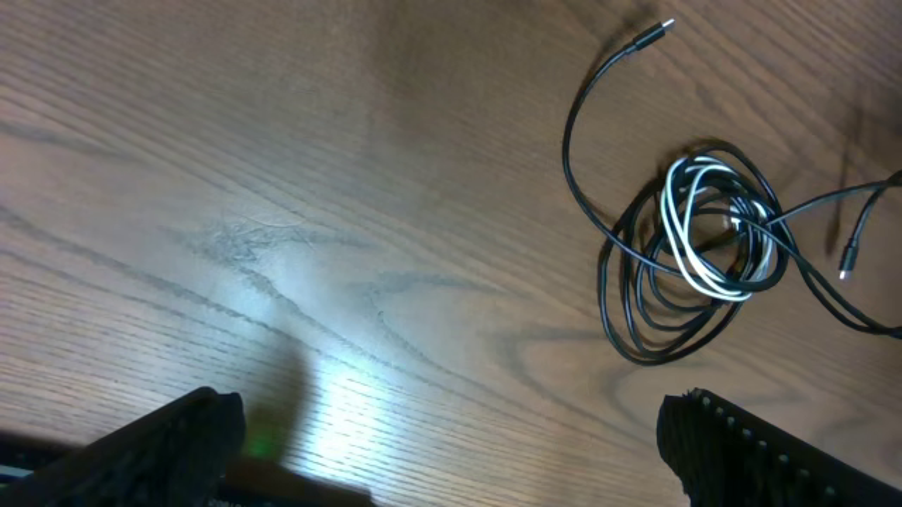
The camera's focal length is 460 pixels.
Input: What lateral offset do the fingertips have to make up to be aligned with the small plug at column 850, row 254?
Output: 33.3 centimeters right.
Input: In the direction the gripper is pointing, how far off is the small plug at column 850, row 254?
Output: 27.3 centimeters.
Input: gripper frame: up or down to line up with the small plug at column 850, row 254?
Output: Down.
